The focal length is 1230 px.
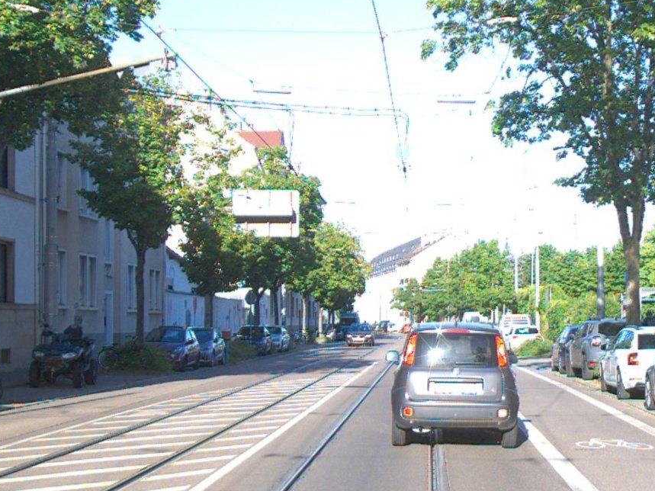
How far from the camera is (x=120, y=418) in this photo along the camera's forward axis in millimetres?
20453

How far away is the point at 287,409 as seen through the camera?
21868 millimetres

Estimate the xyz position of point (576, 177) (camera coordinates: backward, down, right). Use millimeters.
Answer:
(-29627, -1585, 6031)

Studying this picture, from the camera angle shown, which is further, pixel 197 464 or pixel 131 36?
pixel 131 36

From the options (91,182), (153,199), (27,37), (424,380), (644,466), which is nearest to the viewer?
(644,466)

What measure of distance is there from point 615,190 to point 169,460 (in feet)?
60.8

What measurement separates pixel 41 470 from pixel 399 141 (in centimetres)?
1905

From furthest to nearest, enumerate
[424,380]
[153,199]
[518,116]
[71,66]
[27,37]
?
1. [153,199]
2. [518,116]
3. [71,66]
4. [27,37]
5. [424,380]

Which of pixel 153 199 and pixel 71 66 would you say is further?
pixel 153 199

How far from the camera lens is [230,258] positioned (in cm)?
5327

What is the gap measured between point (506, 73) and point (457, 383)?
14.0 metres

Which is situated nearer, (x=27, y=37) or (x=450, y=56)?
(x=27, y=37)

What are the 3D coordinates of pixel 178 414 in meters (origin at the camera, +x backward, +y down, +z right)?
(-20.76, 2.69, -2.47)

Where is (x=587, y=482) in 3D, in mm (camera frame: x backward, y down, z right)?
(-11872, 2220, 2557)

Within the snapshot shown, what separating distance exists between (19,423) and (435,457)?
8563mm

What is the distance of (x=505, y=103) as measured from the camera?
2849 centimetres

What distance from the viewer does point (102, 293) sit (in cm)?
4611

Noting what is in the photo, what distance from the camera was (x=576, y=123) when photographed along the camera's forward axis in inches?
1131

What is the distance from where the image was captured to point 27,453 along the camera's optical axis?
1531 centimetres

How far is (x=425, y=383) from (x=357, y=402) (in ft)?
30.2

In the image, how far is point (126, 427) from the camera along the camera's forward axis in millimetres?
18821

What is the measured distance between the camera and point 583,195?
106 feet

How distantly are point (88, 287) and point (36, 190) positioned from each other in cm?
668
